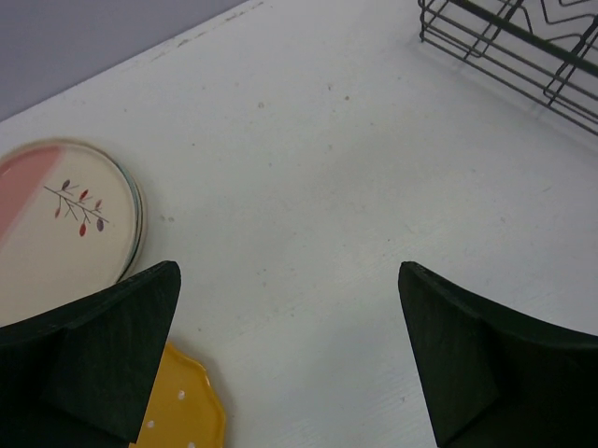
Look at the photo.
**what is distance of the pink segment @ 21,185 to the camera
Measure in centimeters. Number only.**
40.7

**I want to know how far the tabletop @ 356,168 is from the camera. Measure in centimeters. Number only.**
42.7

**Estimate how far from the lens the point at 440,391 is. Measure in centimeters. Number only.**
10.5

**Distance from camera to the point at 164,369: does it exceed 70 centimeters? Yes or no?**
No

